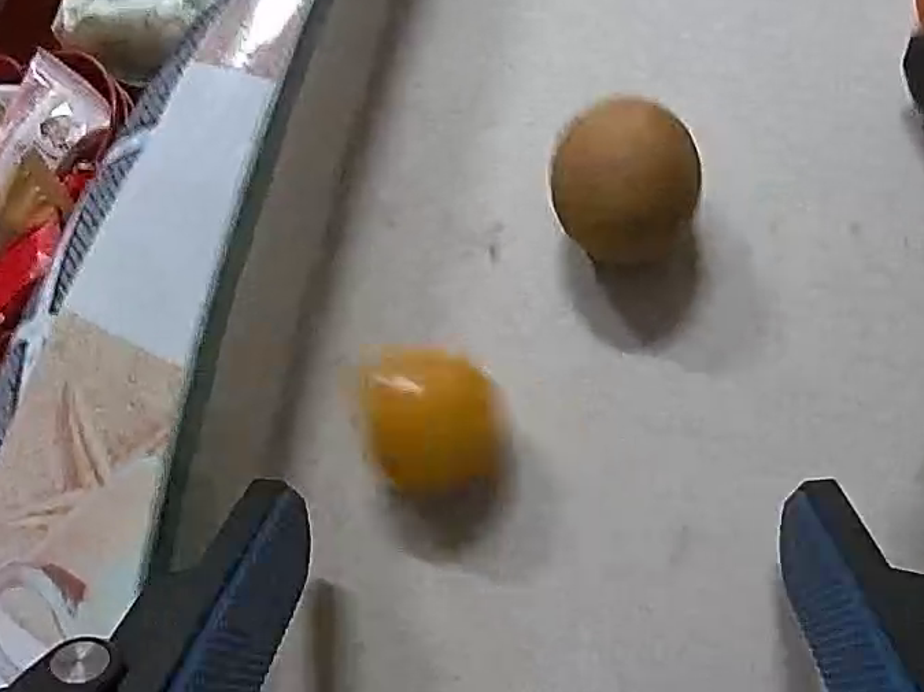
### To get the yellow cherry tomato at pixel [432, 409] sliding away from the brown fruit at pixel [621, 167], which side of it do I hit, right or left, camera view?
Right

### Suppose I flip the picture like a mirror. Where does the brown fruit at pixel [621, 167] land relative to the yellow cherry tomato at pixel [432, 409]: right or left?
Left

